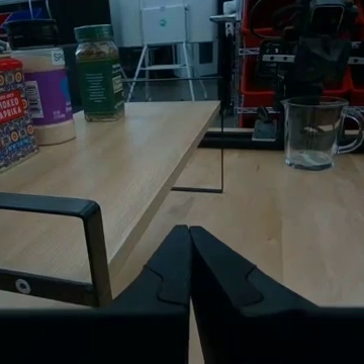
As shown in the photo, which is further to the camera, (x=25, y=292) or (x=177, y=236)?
(x=25, y=292)

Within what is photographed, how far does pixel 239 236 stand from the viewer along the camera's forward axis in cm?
42.6

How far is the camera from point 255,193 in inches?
21.06

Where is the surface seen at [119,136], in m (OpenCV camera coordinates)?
(-0.065, -0.047, 0.337)

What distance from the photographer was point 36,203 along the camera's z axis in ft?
0.405

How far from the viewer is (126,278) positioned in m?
0.357

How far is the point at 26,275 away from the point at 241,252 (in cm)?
29.6

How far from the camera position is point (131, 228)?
0.559ft

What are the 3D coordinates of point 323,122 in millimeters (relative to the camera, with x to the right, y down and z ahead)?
(239, -101, 573)

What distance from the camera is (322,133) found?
1.916ft

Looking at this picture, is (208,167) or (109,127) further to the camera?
(208,167)

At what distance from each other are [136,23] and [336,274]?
542.7 centimetres

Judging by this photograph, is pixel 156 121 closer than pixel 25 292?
No

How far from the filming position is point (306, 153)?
60.7 centimetres

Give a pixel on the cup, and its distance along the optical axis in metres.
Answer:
(310,131), 0.585 metres

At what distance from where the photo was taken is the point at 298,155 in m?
0.617

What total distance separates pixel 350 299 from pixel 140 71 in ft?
18.080

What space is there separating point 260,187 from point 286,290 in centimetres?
50.0
